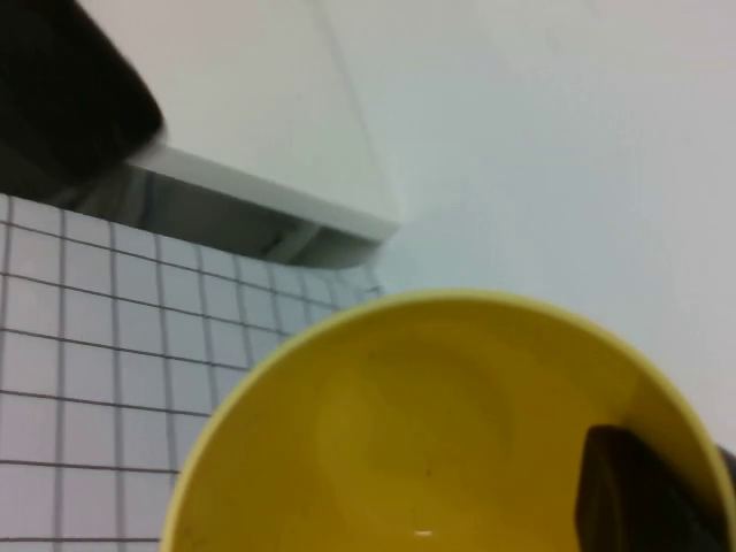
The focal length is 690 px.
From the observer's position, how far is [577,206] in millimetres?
603

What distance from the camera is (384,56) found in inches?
34.50

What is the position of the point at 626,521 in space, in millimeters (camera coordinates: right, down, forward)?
(32, 29, 84)

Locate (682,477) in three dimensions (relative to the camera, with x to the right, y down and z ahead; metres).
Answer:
(0.046, 0.028, 0.100)

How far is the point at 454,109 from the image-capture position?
0.753 m

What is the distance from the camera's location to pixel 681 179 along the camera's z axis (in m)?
0.537

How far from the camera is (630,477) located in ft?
0.308

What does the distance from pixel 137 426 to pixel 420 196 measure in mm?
414

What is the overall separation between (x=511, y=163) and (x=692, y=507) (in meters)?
0.609

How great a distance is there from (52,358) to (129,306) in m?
0.077

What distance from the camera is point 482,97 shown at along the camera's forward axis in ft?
2.373

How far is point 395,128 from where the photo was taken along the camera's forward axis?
2.715 ft

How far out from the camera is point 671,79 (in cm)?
55.7

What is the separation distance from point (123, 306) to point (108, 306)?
11mm

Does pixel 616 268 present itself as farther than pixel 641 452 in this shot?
Yes

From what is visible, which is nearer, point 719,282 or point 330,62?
point 719,282

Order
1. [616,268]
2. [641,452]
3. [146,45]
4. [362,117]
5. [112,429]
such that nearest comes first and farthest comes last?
[641,452], [112,429], [616,268], [146,45], [362,117]

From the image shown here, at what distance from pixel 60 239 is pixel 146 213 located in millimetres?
148

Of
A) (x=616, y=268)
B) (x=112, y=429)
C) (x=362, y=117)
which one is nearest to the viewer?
(x=112, y=429)

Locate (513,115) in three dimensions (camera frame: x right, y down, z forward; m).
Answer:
(0.152, -0.165, 0.684)

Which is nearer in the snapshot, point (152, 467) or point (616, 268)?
point (152, 467)

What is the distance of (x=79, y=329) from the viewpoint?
0.487 m

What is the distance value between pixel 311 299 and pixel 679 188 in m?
0.328
